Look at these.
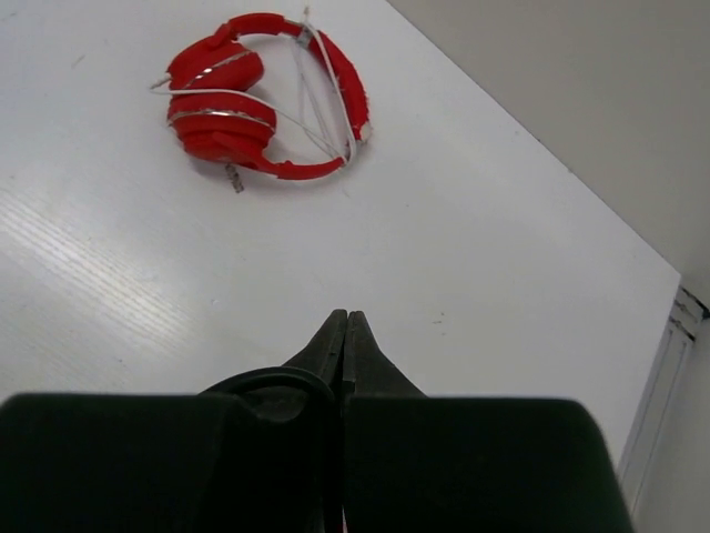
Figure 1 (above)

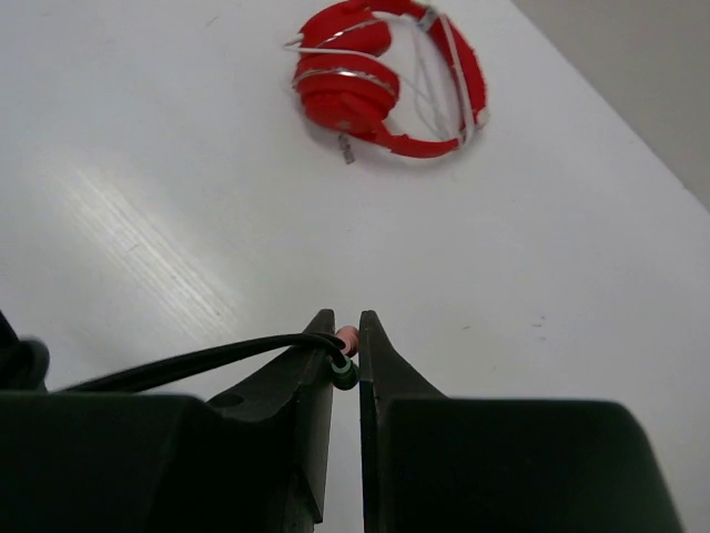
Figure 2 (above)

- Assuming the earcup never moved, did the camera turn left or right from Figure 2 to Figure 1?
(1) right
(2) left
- (1)
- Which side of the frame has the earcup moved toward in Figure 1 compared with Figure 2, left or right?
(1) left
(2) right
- (1)
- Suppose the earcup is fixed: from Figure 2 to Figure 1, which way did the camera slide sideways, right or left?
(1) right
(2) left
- (1)
